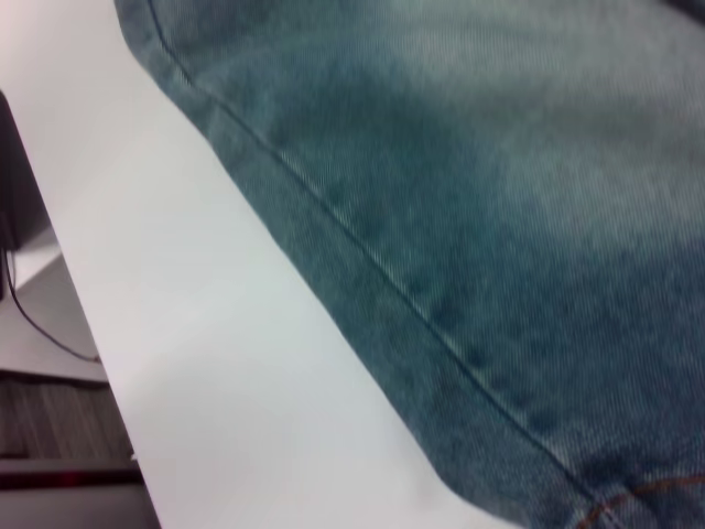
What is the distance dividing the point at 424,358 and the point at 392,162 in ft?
0.242

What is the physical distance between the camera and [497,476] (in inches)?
8.26

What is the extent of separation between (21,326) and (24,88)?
0.399 meters

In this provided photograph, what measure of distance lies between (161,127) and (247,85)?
61 mm

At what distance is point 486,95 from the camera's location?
0.768ft

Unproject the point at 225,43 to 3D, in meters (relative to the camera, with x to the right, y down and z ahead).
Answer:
(-0.059, -0.097, 0.293)

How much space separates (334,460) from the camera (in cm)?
23.9

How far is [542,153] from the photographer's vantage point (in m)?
0.224

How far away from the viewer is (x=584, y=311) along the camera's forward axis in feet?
0.690

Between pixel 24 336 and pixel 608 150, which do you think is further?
pixel 24 336

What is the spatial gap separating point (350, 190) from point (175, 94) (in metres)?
0.101

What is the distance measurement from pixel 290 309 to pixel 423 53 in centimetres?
10.9

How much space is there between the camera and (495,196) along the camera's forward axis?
0.230 meters

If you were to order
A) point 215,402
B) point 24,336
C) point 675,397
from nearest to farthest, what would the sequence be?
point 675,397, point 215,402, point 24,336

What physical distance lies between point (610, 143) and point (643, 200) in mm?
21

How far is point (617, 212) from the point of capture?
8.33 inches

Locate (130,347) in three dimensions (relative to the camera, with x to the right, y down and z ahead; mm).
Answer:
(-101, 36, 295)

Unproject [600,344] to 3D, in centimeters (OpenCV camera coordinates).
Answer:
(7.4, 2.4, 20.6)

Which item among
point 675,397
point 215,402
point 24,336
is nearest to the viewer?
point 675,397

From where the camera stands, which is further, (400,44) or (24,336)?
(24,336)

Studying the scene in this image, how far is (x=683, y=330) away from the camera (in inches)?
7.76

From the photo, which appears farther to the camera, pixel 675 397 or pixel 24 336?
pixel 24 336

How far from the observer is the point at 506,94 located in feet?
0.758
